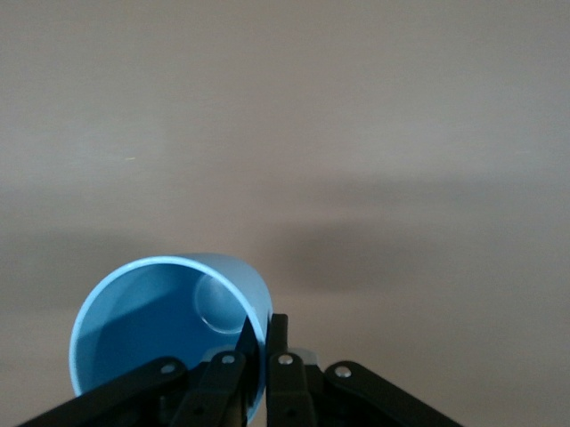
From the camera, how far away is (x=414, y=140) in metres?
0.382

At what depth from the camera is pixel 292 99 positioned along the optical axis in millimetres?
359

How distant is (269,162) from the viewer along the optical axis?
1.196ft

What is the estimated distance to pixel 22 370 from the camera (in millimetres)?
358

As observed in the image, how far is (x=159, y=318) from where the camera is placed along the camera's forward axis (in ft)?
0.588

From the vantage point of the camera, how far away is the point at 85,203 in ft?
1.136

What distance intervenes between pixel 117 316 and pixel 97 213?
0.778 ft

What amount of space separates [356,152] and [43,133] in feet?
1.038

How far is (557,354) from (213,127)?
50.8cm

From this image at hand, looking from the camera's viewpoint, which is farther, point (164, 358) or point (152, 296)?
point (152, 296)

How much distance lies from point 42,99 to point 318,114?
27.1 centimetres

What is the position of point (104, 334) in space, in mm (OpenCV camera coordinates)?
(-76, 48, 142)

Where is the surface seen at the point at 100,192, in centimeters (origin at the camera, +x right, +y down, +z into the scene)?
(-19.0, -2.5, 34.7)

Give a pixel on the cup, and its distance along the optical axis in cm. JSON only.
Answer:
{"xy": [150, 334], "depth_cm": 17.2}

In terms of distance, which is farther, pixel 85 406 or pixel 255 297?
pixel 255 297

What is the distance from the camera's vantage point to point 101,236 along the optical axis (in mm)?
352

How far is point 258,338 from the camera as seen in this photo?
134 mm

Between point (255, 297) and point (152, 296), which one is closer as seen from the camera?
point (255, 297)
